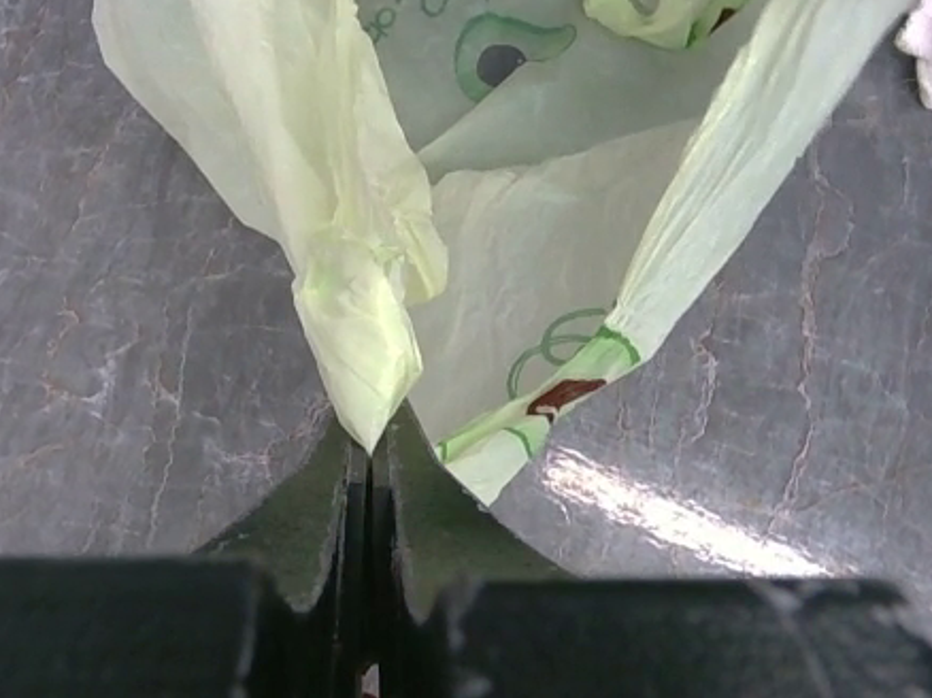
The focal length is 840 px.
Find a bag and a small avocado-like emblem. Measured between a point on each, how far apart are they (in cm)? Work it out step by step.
Bag: pixel (562, 105), depth ≈ 35.0 cm
Small avocado-like emblem: pixel (494, 45), depth ≈ 35.8 cm
Offset in the image plane ≈ 3.9 cm
Depth offset = 35.8 - 35.0 = 0.8 cm
Straight-line distance = sqrt(offset in the image plane^2 + depth offset^2) = sqrt(3.9^2 + 0.8^2) = 4.0 cm
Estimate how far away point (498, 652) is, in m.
0.032
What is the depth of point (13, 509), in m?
0.329
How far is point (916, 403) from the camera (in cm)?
32.3
